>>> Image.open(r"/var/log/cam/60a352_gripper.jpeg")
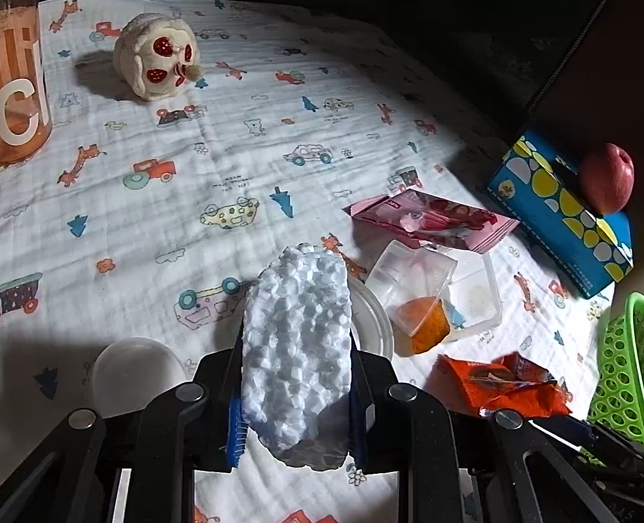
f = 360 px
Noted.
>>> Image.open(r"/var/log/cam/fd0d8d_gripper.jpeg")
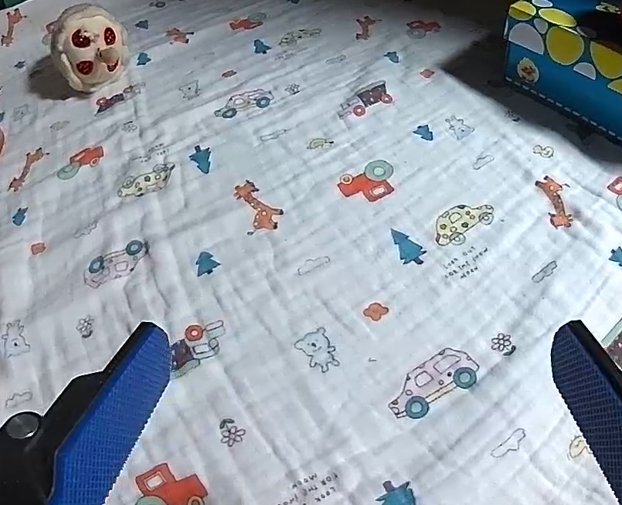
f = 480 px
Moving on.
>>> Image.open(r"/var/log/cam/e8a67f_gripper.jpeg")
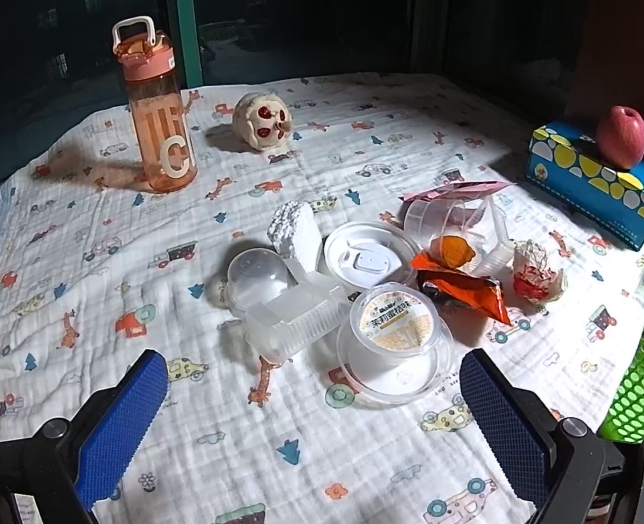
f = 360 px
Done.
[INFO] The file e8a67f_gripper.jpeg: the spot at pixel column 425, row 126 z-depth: 614 millimetres
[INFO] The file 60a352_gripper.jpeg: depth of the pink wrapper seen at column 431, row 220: 289 millimetres
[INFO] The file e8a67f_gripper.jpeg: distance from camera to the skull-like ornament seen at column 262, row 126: 494 millimetres
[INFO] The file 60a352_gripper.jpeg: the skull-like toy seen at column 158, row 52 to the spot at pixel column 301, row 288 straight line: 289 millimetres
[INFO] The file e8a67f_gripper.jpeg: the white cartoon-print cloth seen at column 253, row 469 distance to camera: 218 millimetres
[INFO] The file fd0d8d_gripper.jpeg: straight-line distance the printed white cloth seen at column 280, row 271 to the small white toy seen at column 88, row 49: 295 millimetres
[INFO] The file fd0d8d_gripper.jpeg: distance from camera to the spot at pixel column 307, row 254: 310 millimetres
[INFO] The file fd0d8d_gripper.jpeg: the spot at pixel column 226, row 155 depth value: 370 millimetres
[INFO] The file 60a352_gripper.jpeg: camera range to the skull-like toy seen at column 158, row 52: 259 millimetres
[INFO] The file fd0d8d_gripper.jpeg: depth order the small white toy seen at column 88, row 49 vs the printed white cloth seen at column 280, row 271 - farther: the small white toy
